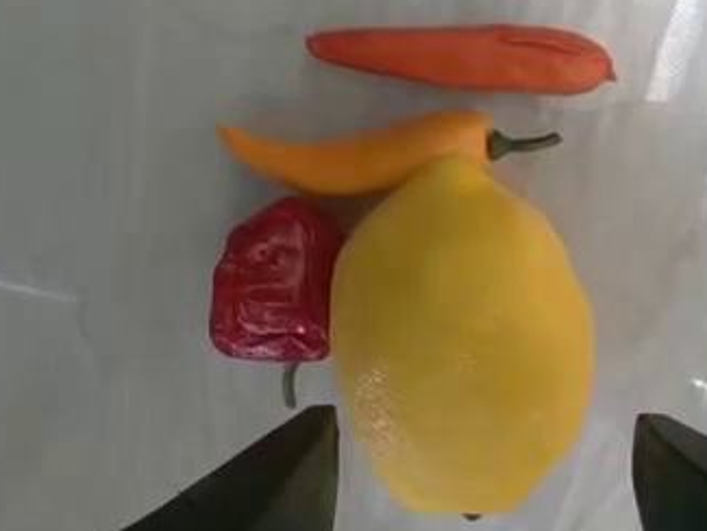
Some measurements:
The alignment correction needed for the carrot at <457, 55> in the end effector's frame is 5 mm to the left and 55 mm up.
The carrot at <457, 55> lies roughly 69 mm from the fingertips.
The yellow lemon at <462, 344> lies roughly 15 mm from the fingertips.
